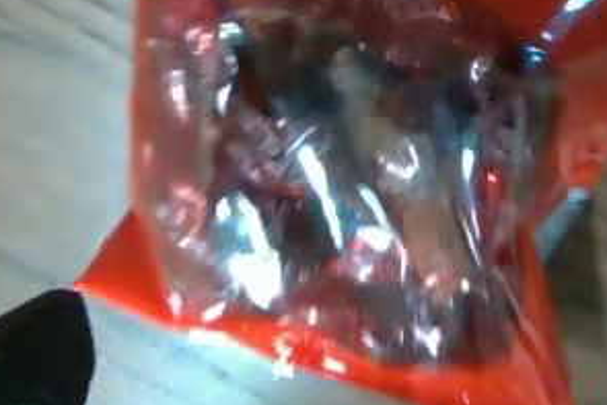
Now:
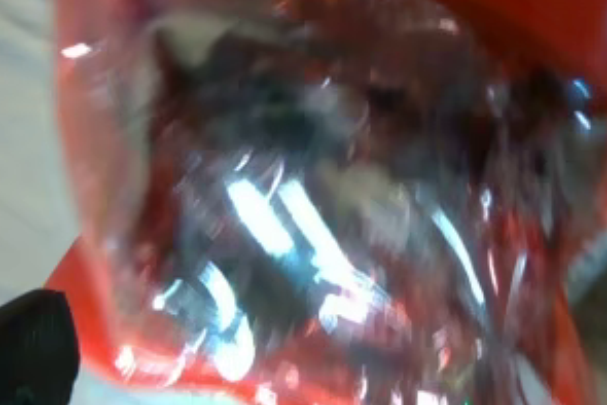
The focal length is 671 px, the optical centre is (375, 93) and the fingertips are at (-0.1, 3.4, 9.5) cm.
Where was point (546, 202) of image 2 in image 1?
[516, 152]
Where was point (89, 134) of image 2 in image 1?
[160, 110]
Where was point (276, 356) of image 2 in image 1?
[302, 294]
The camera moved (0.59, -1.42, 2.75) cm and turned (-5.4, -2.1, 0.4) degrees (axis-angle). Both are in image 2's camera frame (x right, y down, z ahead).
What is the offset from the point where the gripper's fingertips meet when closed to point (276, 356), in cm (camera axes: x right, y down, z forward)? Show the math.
Match in image 1: (302, 294)
Lens distortion: small
Corrected for the turn = (302, 294) rotated by (5.4, 2.1, -0.4) degrees = (329, 227)
Shift in y = 227 - 356 = -129 px
Pixels from centre = 227 - 93 = 134 px
Depth = (focal length * move down - pixels from centre * move ahead) / shift = (671 * (-1.42) - 134 * 2.75) / (-129) = (-952.82 - 368.5) / (-129) = -1321.32 / (-129) = 10.2 cm
Right of the camera = (x - centre x) * depth / focal length = (276 - 375) * 10.2 / 671 = -1.5 cm
Down from the camera = (y - centre y) * depth / focal length = (356 - 93) * 10.2 / 671 = 4.0 cm
From the fingertips = (right, down, depth) - fingertips = (-1.5, 4.0, 10.2) - (-0.1, 3.4, 9.5) = (-1.4, 0.6, 0.7) cm
Between the fingers? yes
